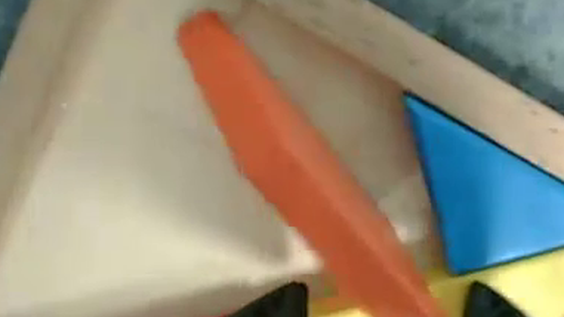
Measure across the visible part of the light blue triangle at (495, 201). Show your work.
True size: about 2.4 cm
Edge pixels: (455, 272), (520, 159)
Size in pixels = sqrt((520 - 455)^2 + (272 - 159)^2) = 130 px
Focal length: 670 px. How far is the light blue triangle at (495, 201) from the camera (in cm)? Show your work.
Distance from the camera = focal length * true size / size in pixels = 670 * 2.4 / 130 = 12.4 cm
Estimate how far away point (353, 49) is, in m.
0.114
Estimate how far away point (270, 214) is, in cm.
12.8
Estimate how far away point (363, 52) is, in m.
0.114
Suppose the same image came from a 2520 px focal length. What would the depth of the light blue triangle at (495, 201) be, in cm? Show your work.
Distance from the camera = focal length * true size / size in pixels = 2520 * 2.4 / 130 = 46.5 cm
